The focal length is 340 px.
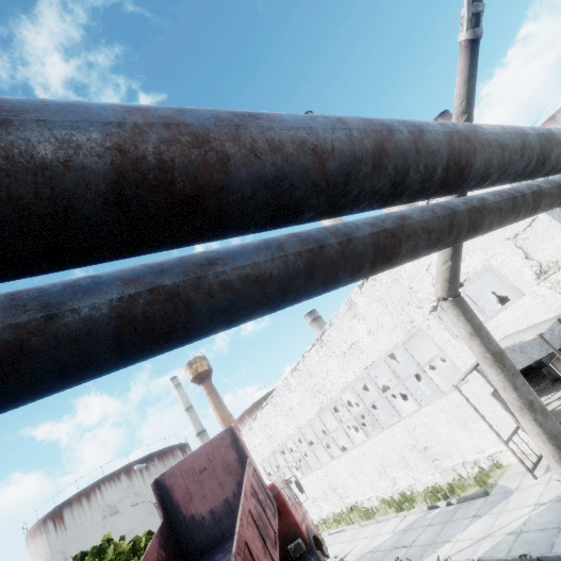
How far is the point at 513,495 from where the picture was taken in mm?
9213

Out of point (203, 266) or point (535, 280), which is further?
point (535, 280)

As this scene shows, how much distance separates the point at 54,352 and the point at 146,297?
1.66ft

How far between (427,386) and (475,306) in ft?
37.8

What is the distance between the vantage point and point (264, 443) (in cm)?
2492

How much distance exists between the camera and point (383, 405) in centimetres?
2573

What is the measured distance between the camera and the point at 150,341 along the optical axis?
6.23 feet

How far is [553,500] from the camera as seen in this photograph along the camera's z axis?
7.86 m

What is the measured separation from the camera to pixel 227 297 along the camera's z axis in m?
2.17

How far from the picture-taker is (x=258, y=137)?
147 centimetres

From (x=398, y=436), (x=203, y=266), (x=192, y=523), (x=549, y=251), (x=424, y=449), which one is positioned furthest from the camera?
(x=398, y=436)

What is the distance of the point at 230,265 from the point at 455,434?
1364 cm

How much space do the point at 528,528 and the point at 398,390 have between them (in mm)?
20774

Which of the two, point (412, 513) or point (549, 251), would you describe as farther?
point (412, 513)

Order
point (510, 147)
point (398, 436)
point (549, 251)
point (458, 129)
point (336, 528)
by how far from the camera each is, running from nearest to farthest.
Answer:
point (458, 129) → point (510, 147) → point (549, 251) → point (398, 436) → point (336, 528)

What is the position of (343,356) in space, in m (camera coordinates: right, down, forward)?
(2.97, 3.62, 16.17)

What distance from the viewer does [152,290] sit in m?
1.91

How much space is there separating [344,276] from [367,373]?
13493mm

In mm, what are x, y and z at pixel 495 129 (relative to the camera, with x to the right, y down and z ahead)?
(1855, -1302, 3042)

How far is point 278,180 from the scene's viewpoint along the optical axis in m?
1.53

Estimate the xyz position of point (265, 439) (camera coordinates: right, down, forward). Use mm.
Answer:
(-1119, 11689, 24627)

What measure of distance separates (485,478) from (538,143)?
11.8 meters

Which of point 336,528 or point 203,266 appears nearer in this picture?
point 203,266
